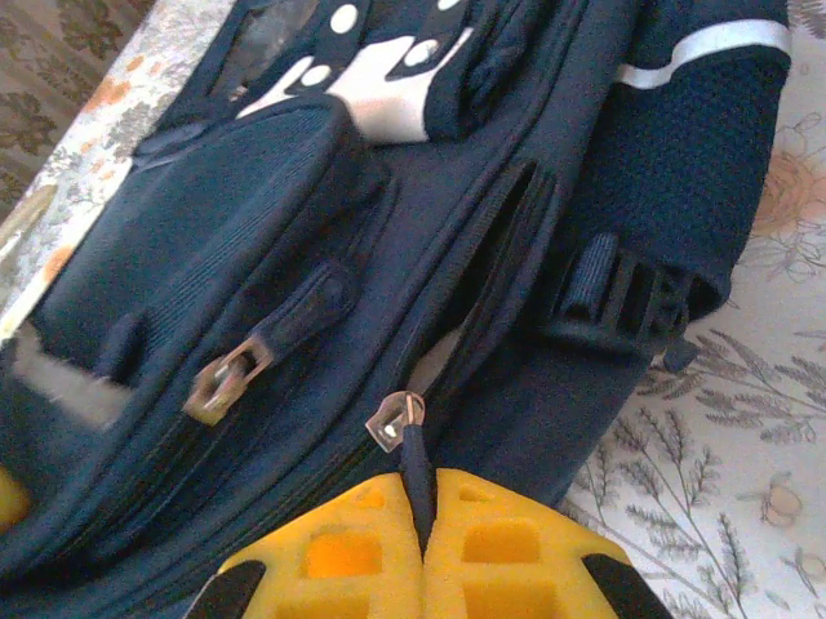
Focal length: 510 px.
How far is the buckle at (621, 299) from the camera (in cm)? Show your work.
Real span ≈ 2.8 cm
Edge pixels: (605, 350), (637, 254)
Apparent span = √((637 - 605)² + (350 - 254)²) = 101 px
Depth = focal length · real span / apparent span = 510 · 2.8 / 101 = 14.1 cm
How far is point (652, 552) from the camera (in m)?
0.183
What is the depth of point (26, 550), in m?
0.108
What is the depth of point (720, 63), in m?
0.159
